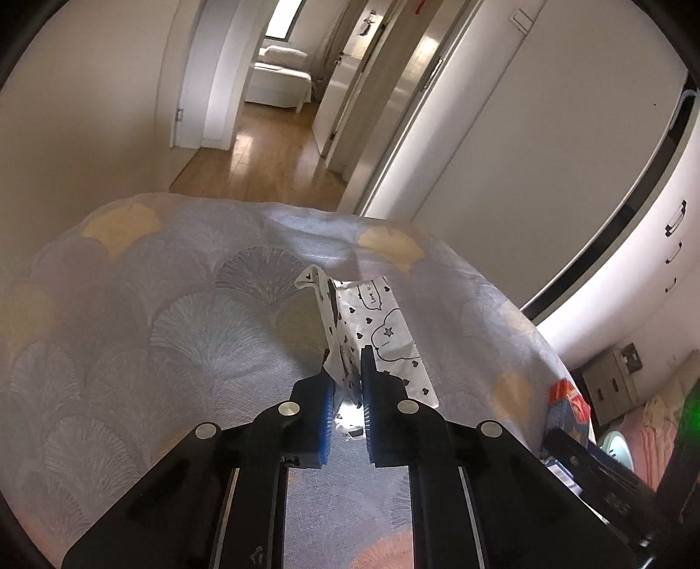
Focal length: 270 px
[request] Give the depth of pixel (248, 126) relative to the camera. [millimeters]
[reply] about 2148 millimeters
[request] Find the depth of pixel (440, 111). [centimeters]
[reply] about 64.7 centimeters
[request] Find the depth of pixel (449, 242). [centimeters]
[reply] about 77.5 centimeters
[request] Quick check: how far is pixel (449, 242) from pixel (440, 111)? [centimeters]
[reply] about 41.3 centimeters
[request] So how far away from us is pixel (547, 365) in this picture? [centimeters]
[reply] about 20.4 centimeters
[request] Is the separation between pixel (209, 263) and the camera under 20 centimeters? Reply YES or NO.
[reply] YES
